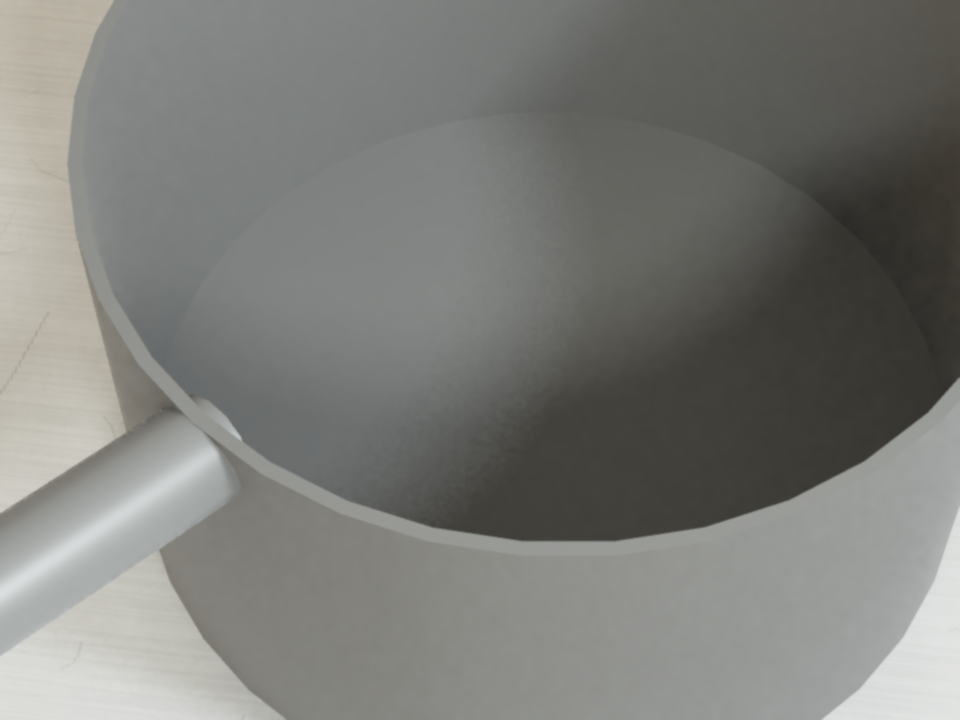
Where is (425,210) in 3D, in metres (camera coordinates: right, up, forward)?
(-0.014, 0.037, 0.685)

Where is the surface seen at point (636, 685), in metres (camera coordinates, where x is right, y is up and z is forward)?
(0.031, -0.065, 0.551)

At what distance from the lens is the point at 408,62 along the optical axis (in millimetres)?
676

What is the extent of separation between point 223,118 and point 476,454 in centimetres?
9.9

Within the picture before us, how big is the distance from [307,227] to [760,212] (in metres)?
0.113

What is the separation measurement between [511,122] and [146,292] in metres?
0.118

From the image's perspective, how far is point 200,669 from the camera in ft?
2.028

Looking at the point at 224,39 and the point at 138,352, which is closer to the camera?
the point at 138,352

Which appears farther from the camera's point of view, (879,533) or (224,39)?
(224,39)

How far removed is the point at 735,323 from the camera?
2.183ft

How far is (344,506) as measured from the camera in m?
0.508

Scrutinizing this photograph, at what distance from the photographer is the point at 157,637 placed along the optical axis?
623 mm

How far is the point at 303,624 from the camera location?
559mm

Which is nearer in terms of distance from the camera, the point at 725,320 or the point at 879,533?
the point at 879,533

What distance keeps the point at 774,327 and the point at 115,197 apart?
0.553 ft

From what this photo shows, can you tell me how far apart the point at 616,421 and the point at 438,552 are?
0.150 metres

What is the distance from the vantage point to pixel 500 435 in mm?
648

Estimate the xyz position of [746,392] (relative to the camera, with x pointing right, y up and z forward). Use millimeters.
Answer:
(64, -8, 654)

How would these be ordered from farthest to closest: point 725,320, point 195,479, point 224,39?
1. point 725,320
2. point 224,39
3. point 195,479

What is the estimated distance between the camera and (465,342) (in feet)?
2.173

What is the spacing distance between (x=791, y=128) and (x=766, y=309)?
45 millimetres

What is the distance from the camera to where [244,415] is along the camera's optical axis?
2.136ft

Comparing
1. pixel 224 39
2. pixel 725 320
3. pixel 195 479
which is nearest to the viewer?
pixel 195 479
